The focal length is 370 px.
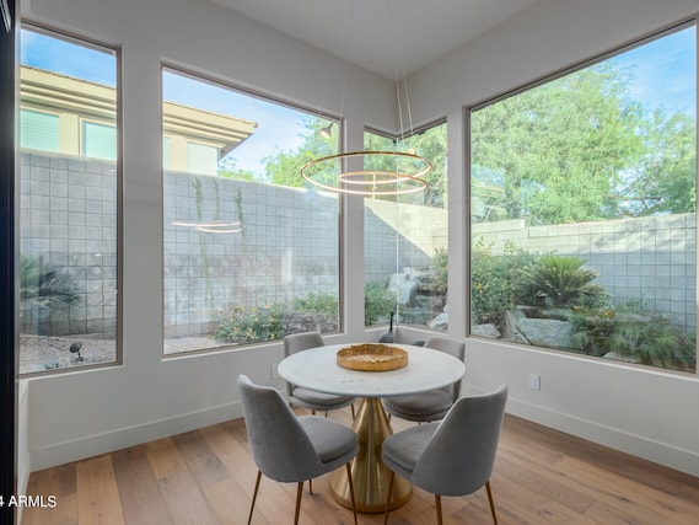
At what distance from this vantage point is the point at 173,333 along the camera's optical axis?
2.97m

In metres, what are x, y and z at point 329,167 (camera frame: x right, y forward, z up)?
(-0.21, 3.92, 1.01)

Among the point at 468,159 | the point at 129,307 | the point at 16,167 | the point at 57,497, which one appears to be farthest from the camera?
the point at 468,159

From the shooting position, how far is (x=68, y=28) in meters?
2.55

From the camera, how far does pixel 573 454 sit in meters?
2.47

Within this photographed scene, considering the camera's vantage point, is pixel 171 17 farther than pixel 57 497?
Yes

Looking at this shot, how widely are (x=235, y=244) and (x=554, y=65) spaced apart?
121 inches

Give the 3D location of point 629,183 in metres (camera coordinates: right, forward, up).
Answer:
(2.01, 2.54, 0.56)

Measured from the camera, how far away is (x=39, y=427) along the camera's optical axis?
2405mm

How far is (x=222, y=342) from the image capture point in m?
3.22

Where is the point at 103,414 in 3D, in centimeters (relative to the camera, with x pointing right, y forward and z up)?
(-170, 261, -106)

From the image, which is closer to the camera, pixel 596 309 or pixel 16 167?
pixel 16 167

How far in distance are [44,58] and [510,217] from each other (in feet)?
12.3

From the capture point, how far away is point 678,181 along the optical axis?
2316 mm

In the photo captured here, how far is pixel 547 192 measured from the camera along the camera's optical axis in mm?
3025

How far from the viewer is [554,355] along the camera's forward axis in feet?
9.39

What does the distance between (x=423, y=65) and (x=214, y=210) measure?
2741 millimetres

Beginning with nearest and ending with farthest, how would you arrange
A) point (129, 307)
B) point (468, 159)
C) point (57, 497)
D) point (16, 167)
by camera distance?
point (16, 167)
point (57, 497)
point (129, 307)
point (468, 159)

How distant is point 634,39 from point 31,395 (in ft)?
15.4

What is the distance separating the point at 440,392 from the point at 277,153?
2.60m

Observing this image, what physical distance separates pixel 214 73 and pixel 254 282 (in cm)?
181

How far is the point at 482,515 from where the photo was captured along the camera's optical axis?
6.21 ft

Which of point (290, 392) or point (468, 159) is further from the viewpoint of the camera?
point (468, 159)
